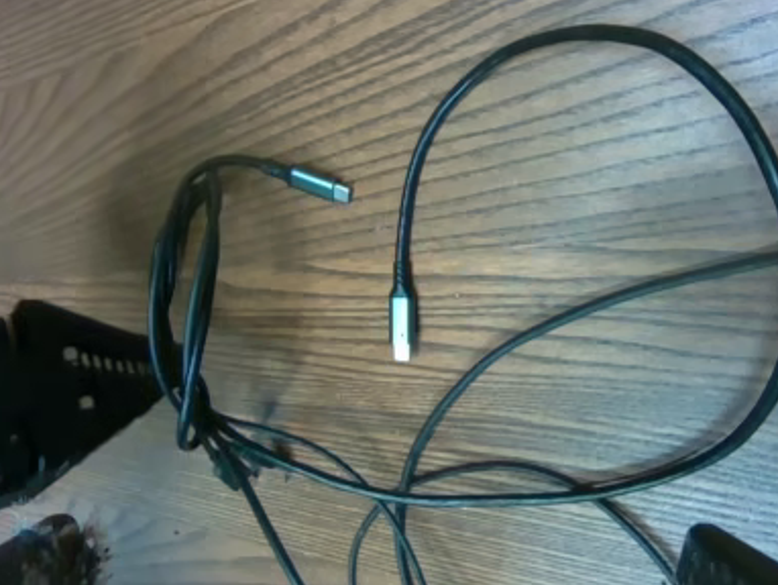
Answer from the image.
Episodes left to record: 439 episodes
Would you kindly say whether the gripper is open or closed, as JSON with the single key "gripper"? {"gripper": "open"}
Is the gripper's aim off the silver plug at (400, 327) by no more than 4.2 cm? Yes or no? no
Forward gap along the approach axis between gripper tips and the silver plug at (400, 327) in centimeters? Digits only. 19.0
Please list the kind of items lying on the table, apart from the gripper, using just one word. Cables
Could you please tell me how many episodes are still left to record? There are 439 episodes left to record.
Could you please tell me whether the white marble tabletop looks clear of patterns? The tabletop is not white marble; it is brown with a visible wood grain.
